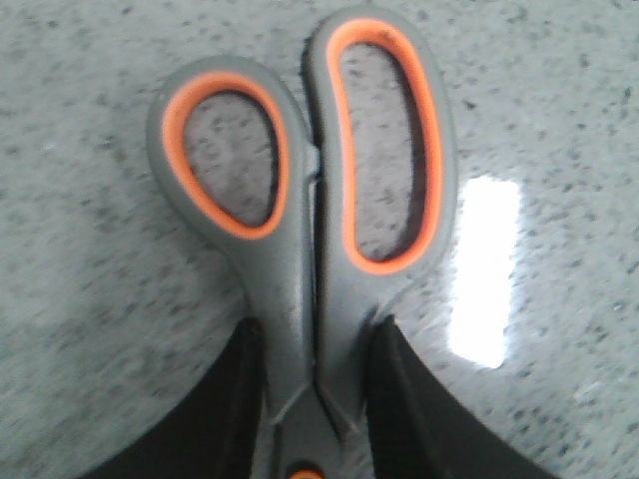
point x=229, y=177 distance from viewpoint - 0.132 m
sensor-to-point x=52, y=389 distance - 0.132 m
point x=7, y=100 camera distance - 0.135 m
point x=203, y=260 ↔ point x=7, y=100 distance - 0.069 m
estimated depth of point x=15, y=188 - 0.134 m
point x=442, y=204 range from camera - 0.121 m
